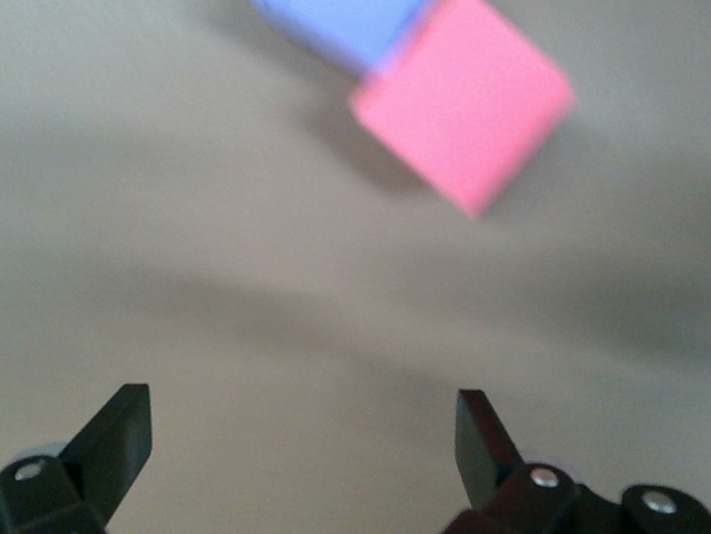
Tell me how far the end effector's fingertips are from the matte pink block at pixel (471, 98). Measure in millimeters. Reply in plain English. Answer: The matte pink block at pixel (471, 98) sits 126 millimetres from the gripper's fingertips.
